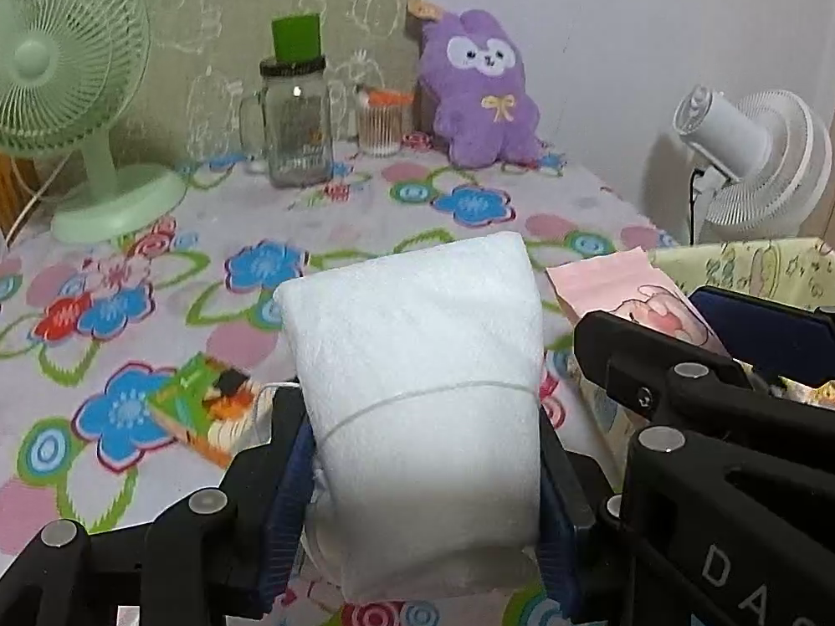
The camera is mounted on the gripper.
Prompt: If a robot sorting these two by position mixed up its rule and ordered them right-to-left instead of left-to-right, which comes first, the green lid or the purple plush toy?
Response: The purple plush toy.

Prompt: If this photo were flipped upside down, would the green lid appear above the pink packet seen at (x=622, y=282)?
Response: No.

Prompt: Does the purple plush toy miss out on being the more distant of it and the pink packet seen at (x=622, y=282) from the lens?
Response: No.

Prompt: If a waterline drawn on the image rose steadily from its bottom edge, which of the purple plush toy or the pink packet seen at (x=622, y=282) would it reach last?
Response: The purple plush toy.

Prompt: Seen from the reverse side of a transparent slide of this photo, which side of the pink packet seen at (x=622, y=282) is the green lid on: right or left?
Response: Right.

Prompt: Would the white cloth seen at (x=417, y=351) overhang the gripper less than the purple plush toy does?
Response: Yes.

